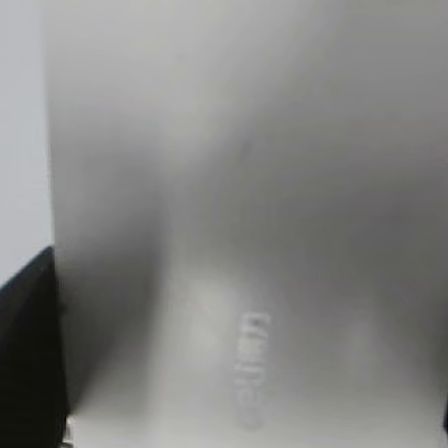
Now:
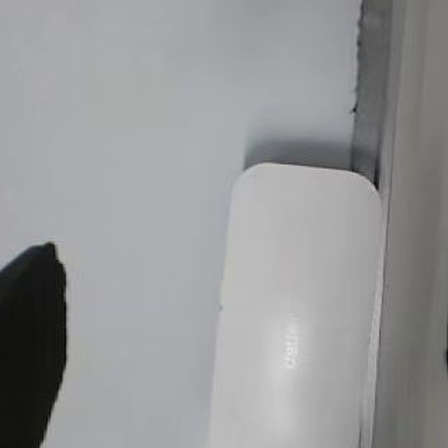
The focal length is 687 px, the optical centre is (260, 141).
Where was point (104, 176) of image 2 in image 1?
out of view
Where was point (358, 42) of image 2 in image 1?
out of view
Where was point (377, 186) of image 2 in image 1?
out of view
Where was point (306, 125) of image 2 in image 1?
out of view
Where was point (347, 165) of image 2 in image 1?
out of view
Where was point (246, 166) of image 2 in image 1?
out of view
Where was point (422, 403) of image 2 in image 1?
out of view
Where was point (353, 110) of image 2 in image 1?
out of view
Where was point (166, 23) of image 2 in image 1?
out of view
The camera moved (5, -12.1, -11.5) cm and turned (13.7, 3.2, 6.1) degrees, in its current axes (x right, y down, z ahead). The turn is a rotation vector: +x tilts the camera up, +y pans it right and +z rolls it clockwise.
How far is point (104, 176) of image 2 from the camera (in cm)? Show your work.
Match in image 1: out of view, so can't triangulate
Depth by eye ≈ 31.4 cm
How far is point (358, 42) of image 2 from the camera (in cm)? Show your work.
Match in image 1: out of view, so can't triangulate
Depth by eye ≈ 29.9 cm
